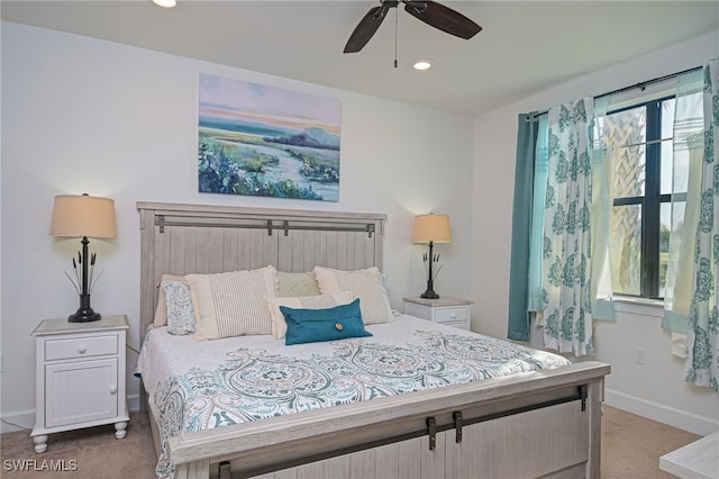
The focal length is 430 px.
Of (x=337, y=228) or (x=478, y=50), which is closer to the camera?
(x=478, y=50)

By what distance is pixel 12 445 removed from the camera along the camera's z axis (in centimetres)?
259

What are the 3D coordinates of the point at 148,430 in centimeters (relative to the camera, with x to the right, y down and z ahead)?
(-139, 126, 283)

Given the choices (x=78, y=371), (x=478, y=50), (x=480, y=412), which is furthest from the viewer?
(x=478, y=50)

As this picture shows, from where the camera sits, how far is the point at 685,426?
2.94 metres

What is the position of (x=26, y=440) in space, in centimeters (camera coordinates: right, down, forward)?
(-207, 125, 266)

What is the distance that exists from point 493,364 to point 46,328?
2569mm

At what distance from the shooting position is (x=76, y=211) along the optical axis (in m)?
2.66

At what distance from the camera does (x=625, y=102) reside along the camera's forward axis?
339cm

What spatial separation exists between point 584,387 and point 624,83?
2.47m

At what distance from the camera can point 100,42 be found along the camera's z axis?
305 centimetres

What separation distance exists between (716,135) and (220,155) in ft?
11.3

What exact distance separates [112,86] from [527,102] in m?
3.58

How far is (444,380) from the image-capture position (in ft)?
6.21

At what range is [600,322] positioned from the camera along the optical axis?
3.51 m

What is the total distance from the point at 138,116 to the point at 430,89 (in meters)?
2.45

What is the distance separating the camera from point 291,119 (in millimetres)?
3674

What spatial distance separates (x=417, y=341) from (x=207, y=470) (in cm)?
151

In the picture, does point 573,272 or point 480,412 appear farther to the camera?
point 573,272

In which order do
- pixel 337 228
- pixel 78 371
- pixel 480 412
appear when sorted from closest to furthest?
1. pixel 480 412
2. pixel 78 371
3. pixel 337 228

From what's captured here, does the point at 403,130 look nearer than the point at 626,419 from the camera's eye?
No

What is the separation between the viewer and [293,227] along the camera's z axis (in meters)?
3.68

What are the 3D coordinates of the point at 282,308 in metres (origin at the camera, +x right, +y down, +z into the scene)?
(-0.48, 0.43, 2.65)
